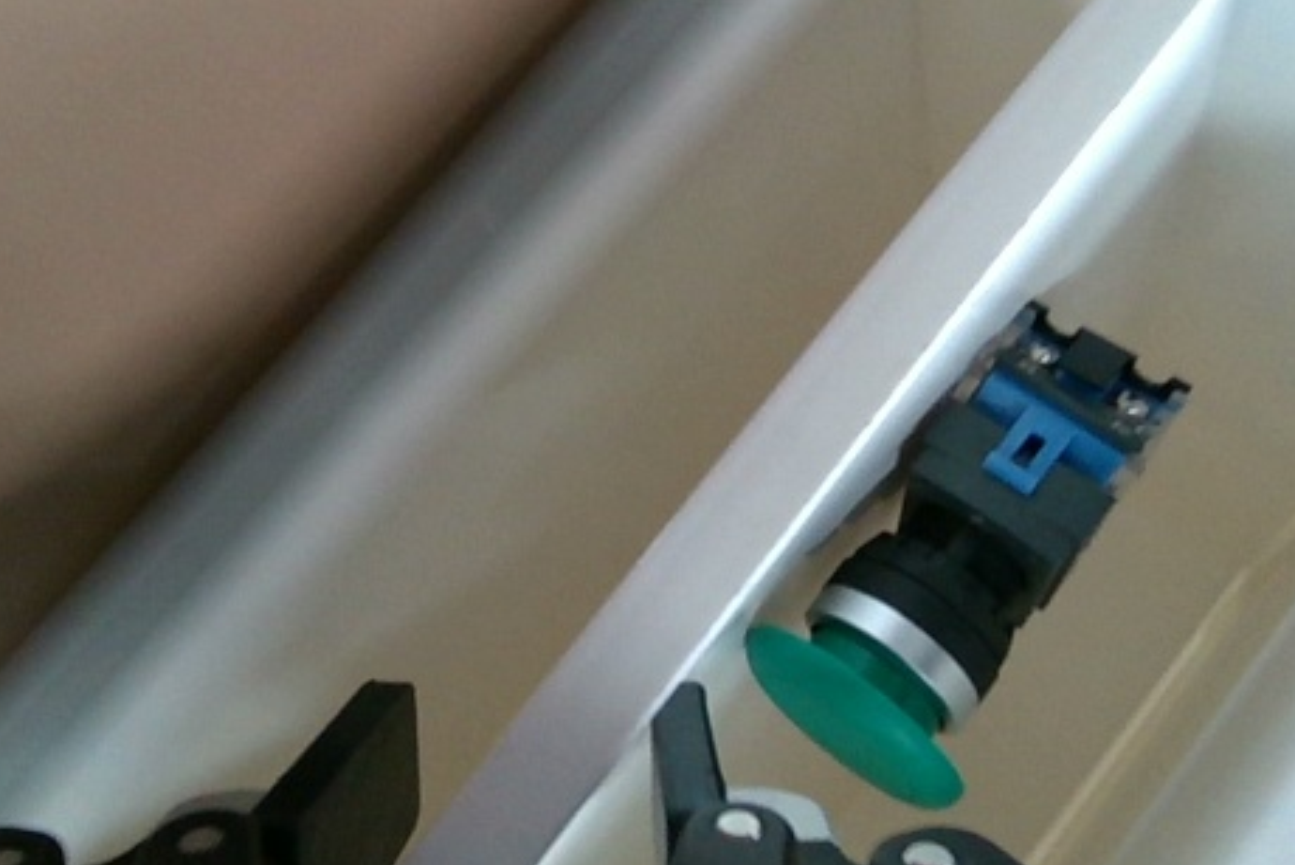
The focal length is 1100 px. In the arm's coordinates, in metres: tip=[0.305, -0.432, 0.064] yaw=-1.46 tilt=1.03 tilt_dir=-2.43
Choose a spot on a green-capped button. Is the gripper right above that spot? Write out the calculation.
Green-capped button: pixel (952, 584)
Where the gripper would land: (317, 507)
Gap right in the picture ~ 0.057 m
Gap up in the picture ~ 0.018 m (measured in the arm's xy plane; from this camera angle, the point appears below the landing spot)
Picture right, in the arm's axes = (cos(yaw), sin(yaw)) = (cos(-1.46), sin(-1.46)) = (0.111, -0.994)
Picture up, in the arm's axes = (-sin(yaw), cos(yaw)) = (0.994, 0.111)
Move = gap right * picture right + gap up * picture up = 0.057 * (0.111, -0.994) + 0.018 * (0.994, 0.111) = (0.024, -0.055) m
New position = tip + move = (0.305, -0.432) + (0.024, -0.055) = (0.329, -0.487) m
Distance to move = sqrt(0.024**2 + (-0.055)**2) = 0.060 m
Lined up (within 0.02 m)? 0.060 >= 0.02, so no
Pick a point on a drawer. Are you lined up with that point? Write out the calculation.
Drawer: pixel (952, 283)
Where the gripper would land: (317, 507)
Gap right in the picture ~ 0.067 m
Gap up in the picture ~ 0.061 m
Picture right, in the arm's axes = (cos(yaw), sin(yaw)) = (cos(-1.46), sin(-1.46)) = (0.111, -0.994)
Picture up, in the arm's axes = (-sin(yaw), cos(yaw)) = (0.994, 0.111)
Move = gap right * picture right + gap up * picture up = 0.067 * (0.111, -0.994) + 0.061 * (0.994, 0.111) = (0.068, -0.060) m
New position = tip + move = (0.305, -0.432) + (0.068, -0.060) = (0.373, -0.492) m
Distance to move = sqrt(0.068**2 + (-0.060)**2) = 0.091 m
Lined up (within 0.02 m)? 0.091 >= 0.02, so no
